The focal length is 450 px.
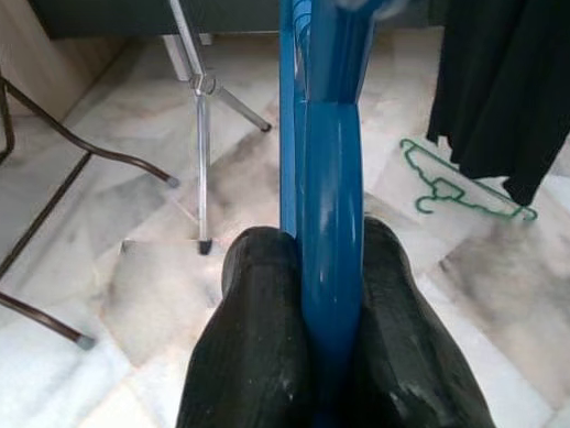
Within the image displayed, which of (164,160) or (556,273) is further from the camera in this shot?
(164,160)

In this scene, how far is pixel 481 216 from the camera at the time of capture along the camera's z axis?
0.978 m

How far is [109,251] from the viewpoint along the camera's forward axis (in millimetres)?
1051

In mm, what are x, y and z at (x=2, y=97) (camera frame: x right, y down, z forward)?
(-639, -264, 1015)

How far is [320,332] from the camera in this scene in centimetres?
6.2

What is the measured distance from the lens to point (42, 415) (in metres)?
0.816

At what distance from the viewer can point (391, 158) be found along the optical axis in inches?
44.23

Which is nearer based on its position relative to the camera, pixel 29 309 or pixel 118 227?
pixel 29 309

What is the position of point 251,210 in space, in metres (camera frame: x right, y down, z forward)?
(-0.079, -0.007, 1.073)

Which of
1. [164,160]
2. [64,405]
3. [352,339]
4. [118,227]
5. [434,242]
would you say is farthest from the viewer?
[164,160]

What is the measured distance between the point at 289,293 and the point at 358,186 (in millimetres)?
18

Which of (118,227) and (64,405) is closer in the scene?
(64,405)

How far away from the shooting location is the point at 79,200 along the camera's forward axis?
1184mm

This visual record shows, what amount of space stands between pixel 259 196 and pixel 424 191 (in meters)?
0.387

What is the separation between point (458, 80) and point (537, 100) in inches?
7.85

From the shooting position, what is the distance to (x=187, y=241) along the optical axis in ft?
3.405

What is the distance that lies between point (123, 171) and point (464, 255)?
2.930ft

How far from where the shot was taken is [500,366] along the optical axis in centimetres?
77.2

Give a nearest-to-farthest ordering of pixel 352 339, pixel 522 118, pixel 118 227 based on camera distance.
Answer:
pixel 352 339
pixel 522 118
pixel 118 227

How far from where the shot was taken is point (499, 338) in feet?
2.642

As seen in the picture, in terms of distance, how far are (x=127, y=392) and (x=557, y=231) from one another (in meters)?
0.908

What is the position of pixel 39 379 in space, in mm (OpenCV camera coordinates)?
(-477, 321, 862)

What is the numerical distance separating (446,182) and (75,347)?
880 millimetres
